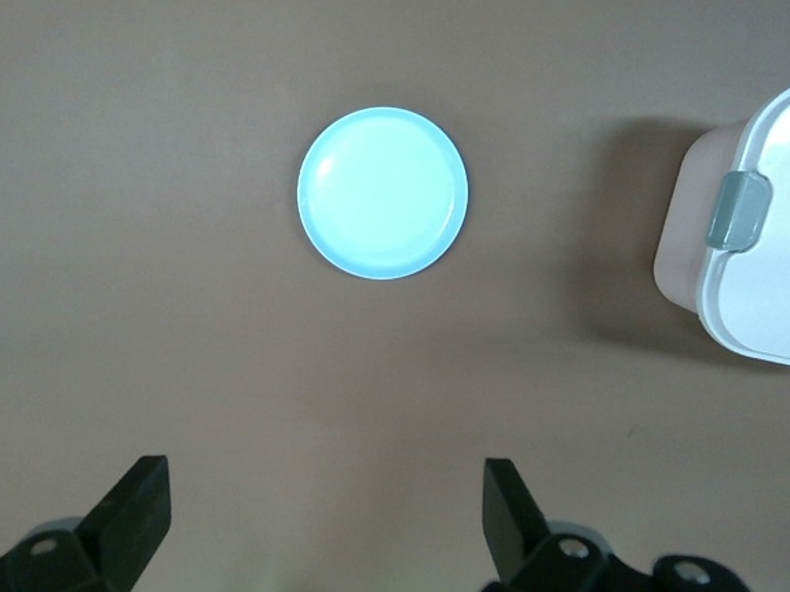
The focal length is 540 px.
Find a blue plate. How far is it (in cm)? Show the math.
Location: (384, 183)
Edge pixels: (297, 193), (467, 193)
Span in pixels = 467 - 297 = 170 px
Physical span ≈ 18.6 cm
Depth = focal length · physical span / span in pixels = 540 · 18.6 / 170 = 59.1 cm
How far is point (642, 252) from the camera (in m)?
0.603
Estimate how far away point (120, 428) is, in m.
0.655
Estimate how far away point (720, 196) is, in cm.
45.3
